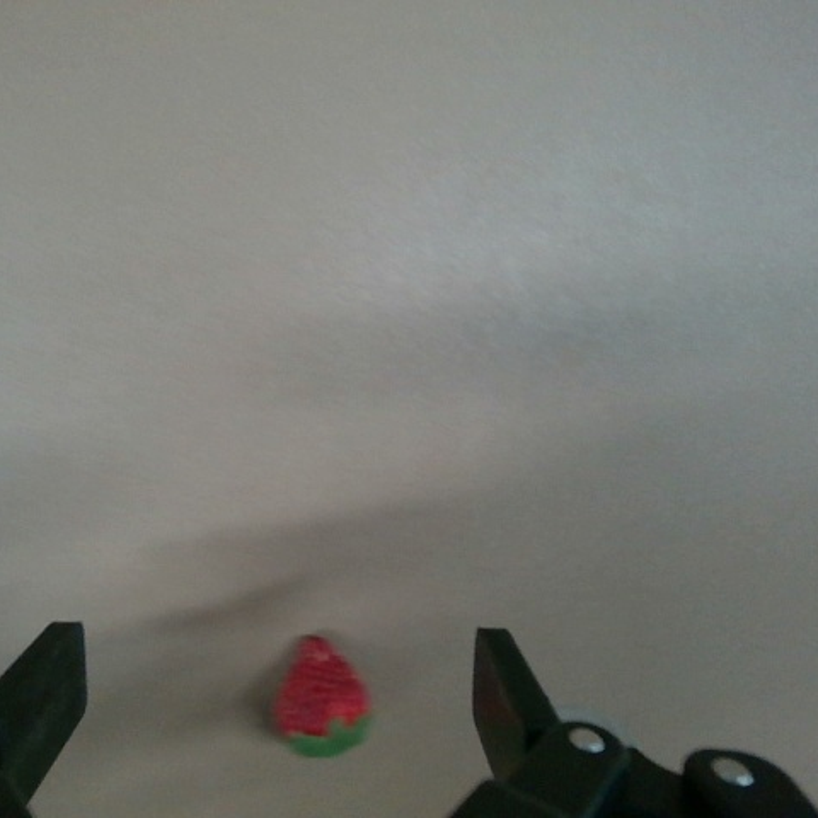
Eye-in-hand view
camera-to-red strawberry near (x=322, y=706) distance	0.212 metres
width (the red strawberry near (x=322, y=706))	0.030 metres
